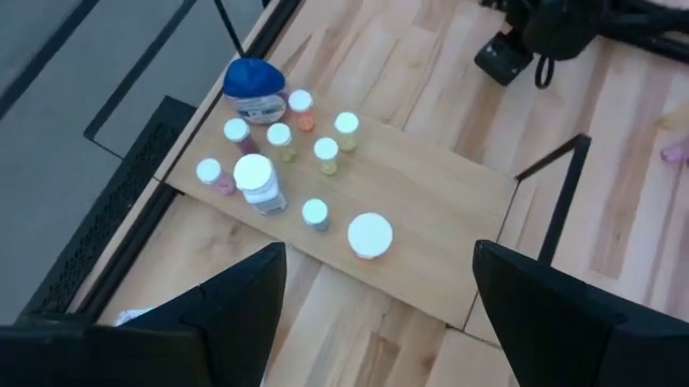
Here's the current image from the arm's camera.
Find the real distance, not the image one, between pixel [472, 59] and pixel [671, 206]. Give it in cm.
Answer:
34.3 cm
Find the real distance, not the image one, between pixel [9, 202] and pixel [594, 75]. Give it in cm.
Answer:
194.2 cm
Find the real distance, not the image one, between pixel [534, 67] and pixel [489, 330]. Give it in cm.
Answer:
39.8 cm
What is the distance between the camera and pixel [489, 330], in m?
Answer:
0.429 m
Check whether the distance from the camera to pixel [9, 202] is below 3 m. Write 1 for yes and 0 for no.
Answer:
1
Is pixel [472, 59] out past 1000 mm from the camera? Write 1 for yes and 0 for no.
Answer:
0
